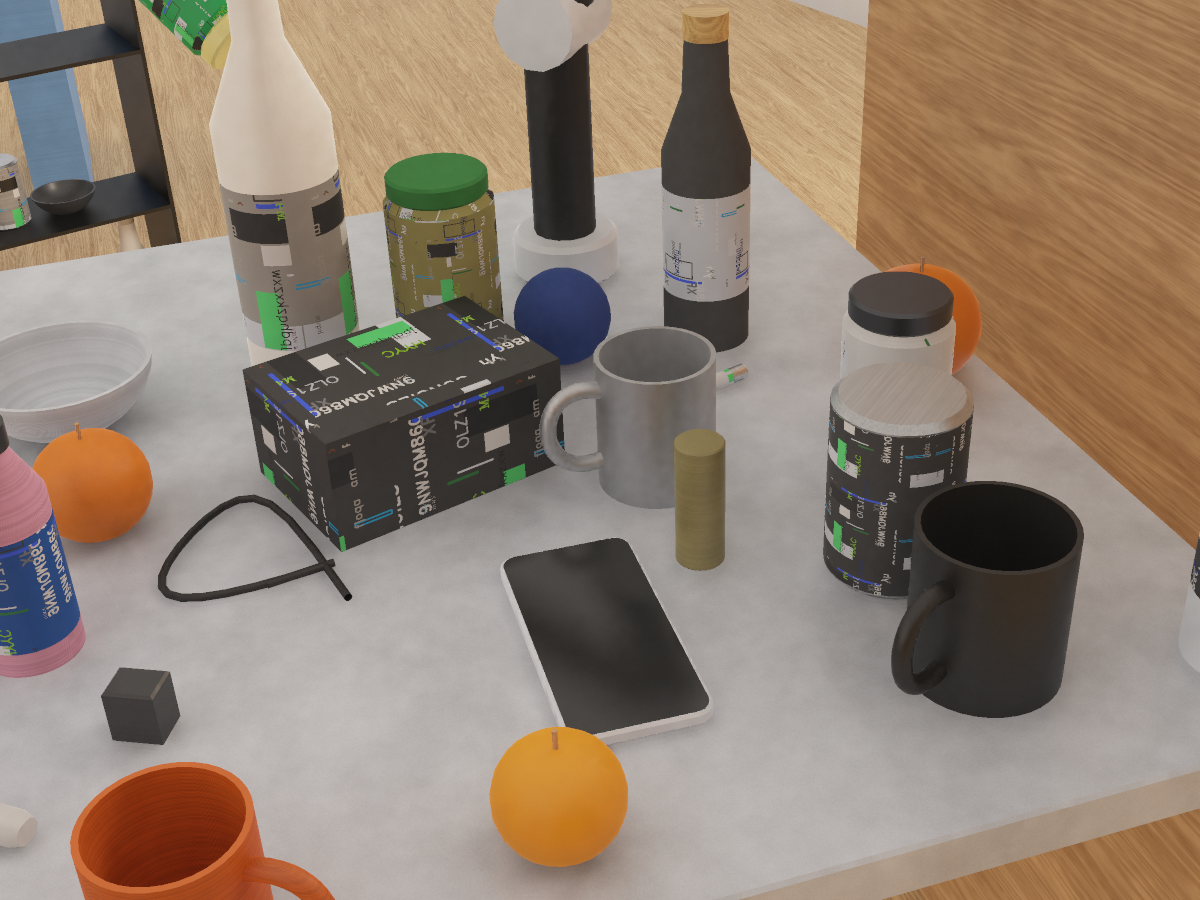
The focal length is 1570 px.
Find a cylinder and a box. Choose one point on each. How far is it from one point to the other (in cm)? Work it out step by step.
Cylinder: pixel (699, 499), depth: about 85.1 cm
Box: pixel (402, 419), depth: about 89.0 cm
Offset across the image: about 17.2 cm
Depth offset = 89.0 - 85.1 = 3.9 cm
Distance = sqrt(offset across the image^2 + depth offset^2) = sqrt(17.2^2 + 3.9^2) = 17.6 cm
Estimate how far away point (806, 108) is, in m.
3.714
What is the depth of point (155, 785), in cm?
64.5
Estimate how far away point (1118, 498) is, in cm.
92.2
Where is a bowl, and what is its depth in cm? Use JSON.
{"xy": [70, 377], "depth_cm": 107.5}
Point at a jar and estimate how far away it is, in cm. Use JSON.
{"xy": [197, 26], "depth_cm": 121.0}
